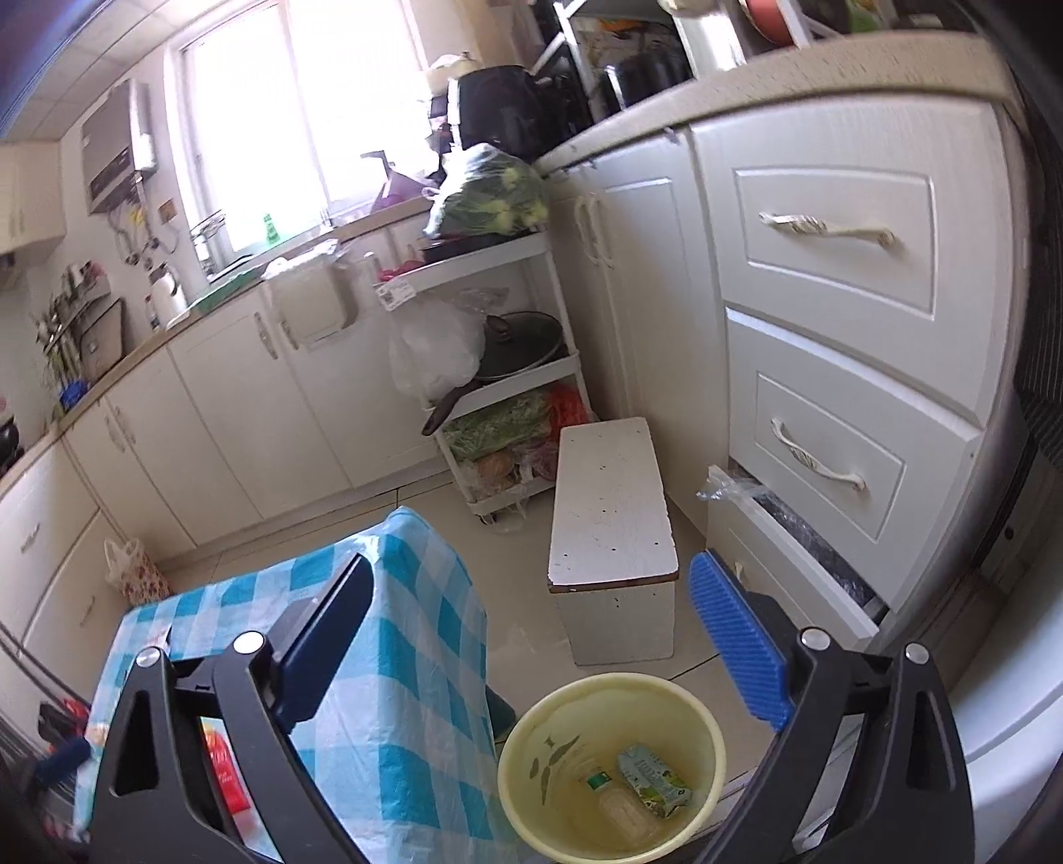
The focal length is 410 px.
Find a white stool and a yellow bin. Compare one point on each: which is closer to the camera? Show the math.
White stool: at (614, 565), depth ≈ 49.8 cm
Yellow bin: at (599, 715), depth ≈ 41.0 cm
Comparison: 41.0 < 49.8
Closer to the camera: yellow bin
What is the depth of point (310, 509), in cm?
116.3
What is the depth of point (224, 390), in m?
0.915
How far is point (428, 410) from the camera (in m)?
0.838
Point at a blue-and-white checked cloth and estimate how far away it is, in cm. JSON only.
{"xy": [396, 748], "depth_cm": 20.3}
